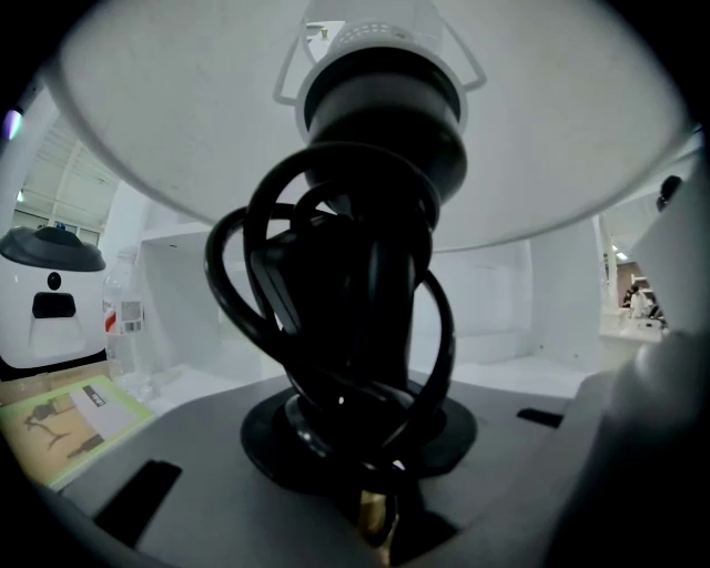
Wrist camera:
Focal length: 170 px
estimated depth of pixel (439,272) = 42 cm
pixel (498,328) depth = 41 cm
depth to pixel (231,347) = 35 cm
which farther pixel (211,381) or pixel (244,347) = pixel (244,347)
depth reading for pixel (433,313) = 40 cm
point-to-point distance pixel (244,347)–pixel (211,381) = 15 cm
pixel (499,369) depth from viewpoint = 32 cm
true distance pixel (433,313) to pixel (498,328) = 24 cm
